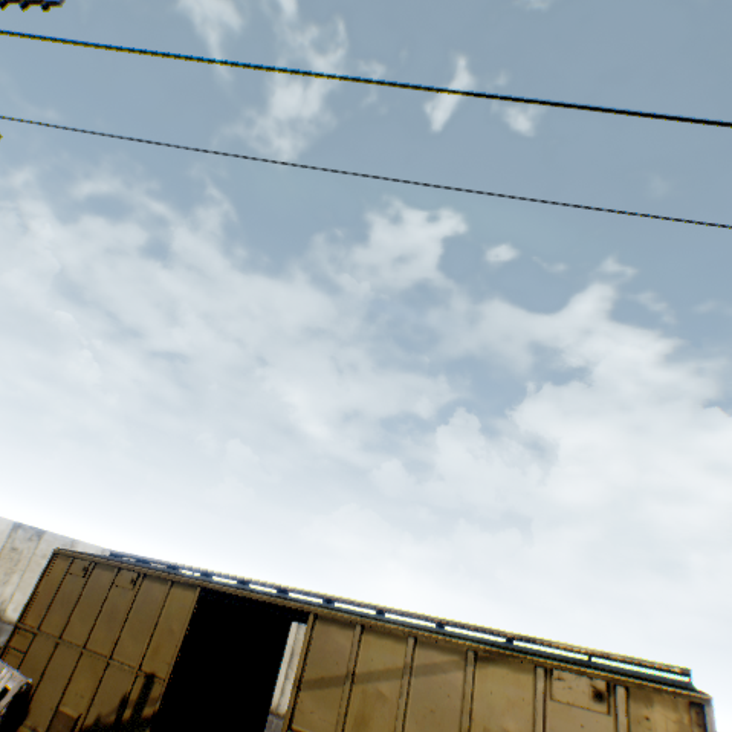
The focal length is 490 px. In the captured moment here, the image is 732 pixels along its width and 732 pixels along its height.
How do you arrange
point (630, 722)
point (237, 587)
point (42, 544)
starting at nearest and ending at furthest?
1. point (630, 722)
2. point (237, 587)
3. point (42, 544)

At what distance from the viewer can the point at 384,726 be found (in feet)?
21.9

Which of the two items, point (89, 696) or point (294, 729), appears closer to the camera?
point (294, 729)

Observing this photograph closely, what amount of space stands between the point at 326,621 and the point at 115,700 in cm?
442

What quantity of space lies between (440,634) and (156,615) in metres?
5.62

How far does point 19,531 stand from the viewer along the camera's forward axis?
1694 centimetres

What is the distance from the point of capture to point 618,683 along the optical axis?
5950 mm

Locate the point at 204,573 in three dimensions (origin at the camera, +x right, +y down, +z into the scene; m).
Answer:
(-3.82, 4.83, 11.16)

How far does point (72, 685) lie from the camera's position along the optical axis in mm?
9147

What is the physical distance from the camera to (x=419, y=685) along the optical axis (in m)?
6.79

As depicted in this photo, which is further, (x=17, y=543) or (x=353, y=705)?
(x=17, y=543)

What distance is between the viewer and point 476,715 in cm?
635

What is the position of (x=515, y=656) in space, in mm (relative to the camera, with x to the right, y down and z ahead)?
(1875, 3719, 6474)

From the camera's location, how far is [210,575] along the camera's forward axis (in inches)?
446

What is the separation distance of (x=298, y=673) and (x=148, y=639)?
3391mm

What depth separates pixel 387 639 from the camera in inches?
287

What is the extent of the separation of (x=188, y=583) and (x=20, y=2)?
9236 millimetres

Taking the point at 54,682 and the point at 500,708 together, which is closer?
the point at 500,708

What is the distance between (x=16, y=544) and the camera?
54.9 feet

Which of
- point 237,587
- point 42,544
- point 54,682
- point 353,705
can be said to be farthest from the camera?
point 42,544

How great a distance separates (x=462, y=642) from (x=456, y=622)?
1545 mm

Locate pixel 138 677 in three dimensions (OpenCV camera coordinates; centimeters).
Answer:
(-417, 565, 865)

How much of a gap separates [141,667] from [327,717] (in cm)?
399
